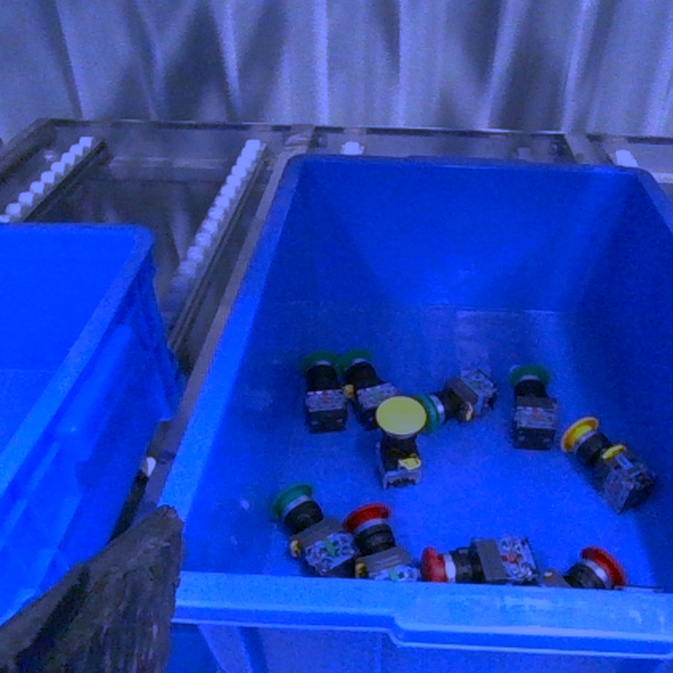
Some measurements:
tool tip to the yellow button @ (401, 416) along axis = 38.7cm
